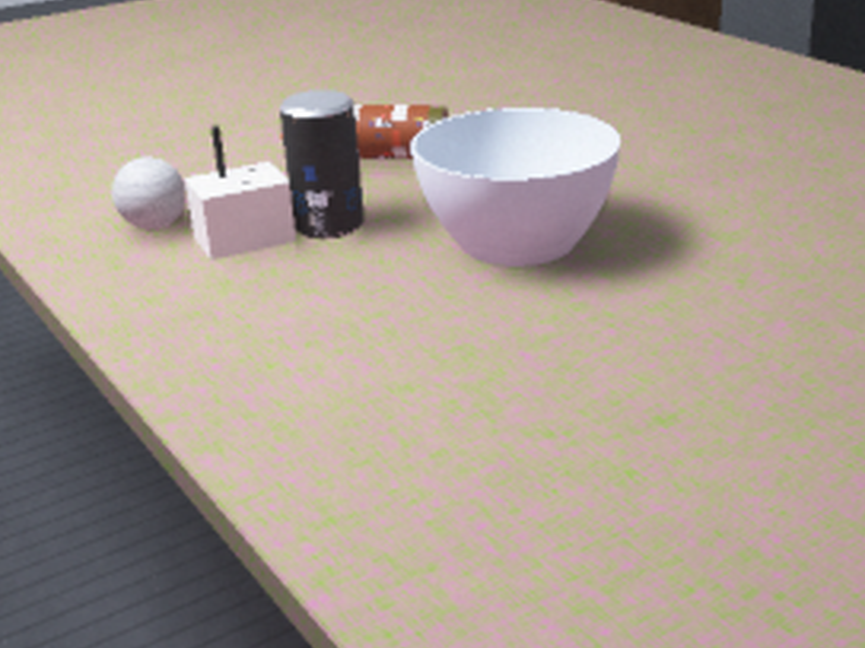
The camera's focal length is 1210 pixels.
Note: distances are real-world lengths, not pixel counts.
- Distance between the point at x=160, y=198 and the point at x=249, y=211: 9.3cm
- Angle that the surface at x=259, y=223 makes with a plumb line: 0 deg
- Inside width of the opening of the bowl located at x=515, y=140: 17.5cm
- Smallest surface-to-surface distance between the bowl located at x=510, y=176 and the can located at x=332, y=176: 5.9cm
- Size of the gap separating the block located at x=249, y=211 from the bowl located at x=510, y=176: 11.7cm
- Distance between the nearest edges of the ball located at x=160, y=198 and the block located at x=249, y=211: 1.9cm
